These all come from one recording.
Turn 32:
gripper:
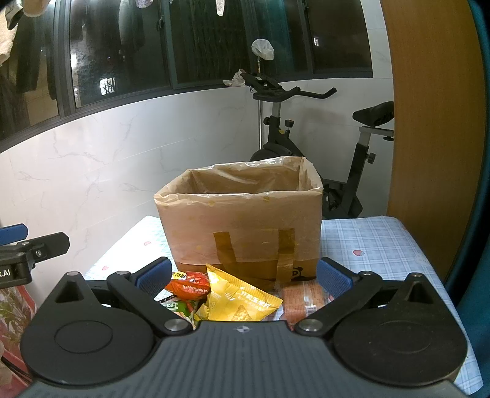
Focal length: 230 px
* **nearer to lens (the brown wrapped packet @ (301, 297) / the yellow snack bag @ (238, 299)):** yellow snack bag
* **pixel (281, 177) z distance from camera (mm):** 548
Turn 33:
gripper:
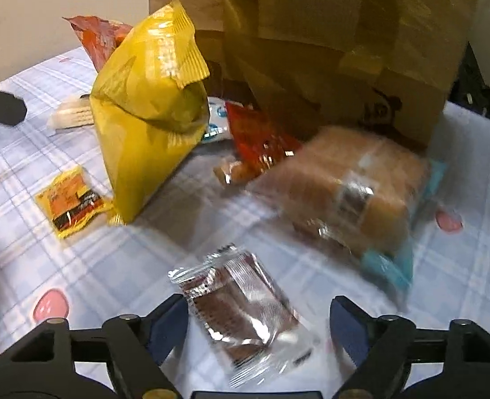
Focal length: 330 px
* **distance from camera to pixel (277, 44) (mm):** 250
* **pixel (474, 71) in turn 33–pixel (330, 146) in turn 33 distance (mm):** 865
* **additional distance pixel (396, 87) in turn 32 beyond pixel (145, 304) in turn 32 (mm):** 444
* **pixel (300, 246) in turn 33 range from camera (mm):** 202
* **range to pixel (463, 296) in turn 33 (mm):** 172
